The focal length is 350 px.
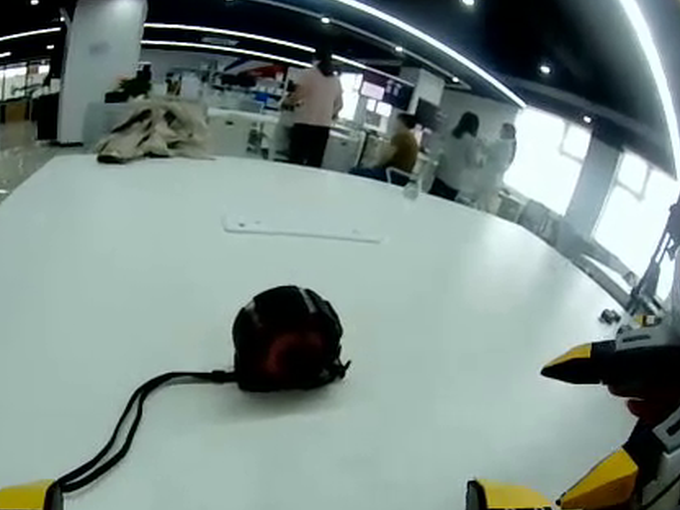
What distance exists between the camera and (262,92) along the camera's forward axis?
506.0cm

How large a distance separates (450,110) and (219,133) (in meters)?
5.31

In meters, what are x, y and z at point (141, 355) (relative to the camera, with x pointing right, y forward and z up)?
(-0.174, 0.260, -0.085)

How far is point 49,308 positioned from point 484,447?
1.552 ft

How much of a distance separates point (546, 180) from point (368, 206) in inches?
201.93

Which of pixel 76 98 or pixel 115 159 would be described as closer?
pixel 115 159

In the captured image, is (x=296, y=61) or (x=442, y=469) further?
(x=296, y=61)

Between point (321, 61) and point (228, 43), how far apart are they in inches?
153.22

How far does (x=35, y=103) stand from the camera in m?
3.45

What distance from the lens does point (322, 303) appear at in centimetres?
27.4

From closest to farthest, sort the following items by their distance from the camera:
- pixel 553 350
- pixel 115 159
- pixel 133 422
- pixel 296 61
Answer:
pixel 133 422 → pixel 553 350 → pixel 115 159 → pixel 296 61

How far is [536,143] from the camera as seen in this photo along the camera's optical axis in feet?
16.21

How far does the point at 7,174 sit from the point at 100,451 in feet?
14.18

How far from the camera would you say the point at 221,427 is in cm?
22.6

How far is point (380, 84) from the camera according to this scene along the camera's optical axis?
3.48 meters

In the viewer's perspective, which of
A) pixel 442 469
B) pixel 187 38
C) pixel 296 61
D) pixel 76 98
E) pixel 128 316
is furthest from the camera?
pixel 296 61

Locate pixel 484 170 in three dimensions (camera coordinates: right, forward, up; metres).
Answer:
(1.508, 3.319, 0.911)

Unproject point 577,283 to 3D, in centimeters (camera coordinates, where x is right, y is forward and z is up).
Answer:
(97.2, 116.4, -6.1)

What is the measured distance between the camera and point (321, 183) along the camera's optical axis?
3.327 feet

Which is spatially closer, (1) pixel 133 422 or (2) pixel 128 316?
(1) pixel 133 422

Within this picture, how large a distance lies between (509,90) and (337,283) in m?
6.20

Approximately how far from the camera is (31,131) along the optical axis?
137.31 inches

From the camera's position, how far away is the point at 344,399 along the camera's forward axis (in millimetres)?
293
